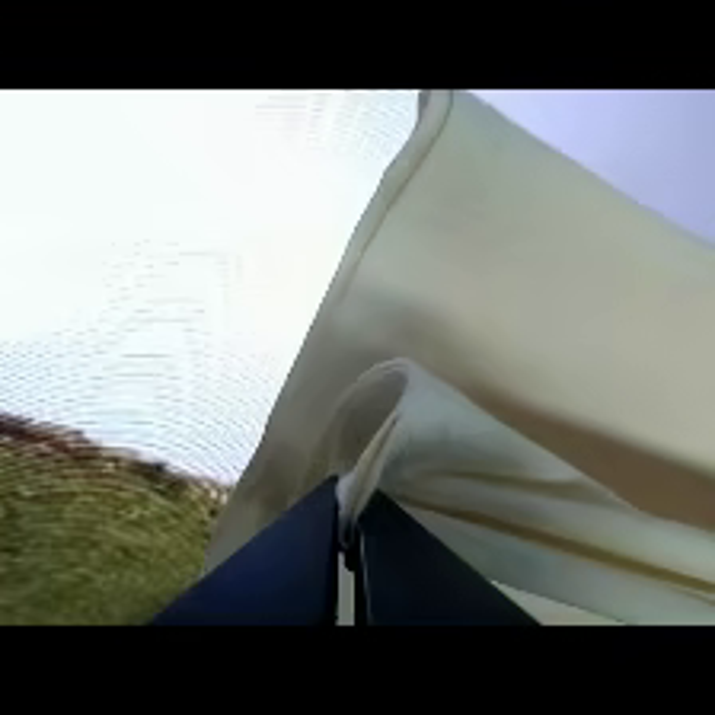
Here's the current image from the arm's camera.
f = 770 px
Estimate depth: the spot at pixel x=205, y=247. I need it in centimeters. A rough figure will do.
It's roughly 23 centimeters from the lens.
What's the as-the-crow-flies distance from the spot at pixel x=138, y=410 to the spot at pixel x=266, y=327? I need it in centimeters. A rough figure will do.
Roughly 5 centimeters.
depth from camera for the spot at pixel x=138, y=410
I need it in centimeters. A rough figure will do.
About 23 centimeters from the camera.
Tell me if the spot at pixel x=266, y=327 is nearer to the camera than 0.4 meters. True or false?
True.
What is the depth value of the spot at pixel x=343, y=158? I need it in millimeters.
Roughly 237 millimeters from the viewpoint.
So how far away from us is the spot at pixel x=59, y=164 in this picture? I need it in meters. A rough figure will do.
Approximately 0.21 meters.
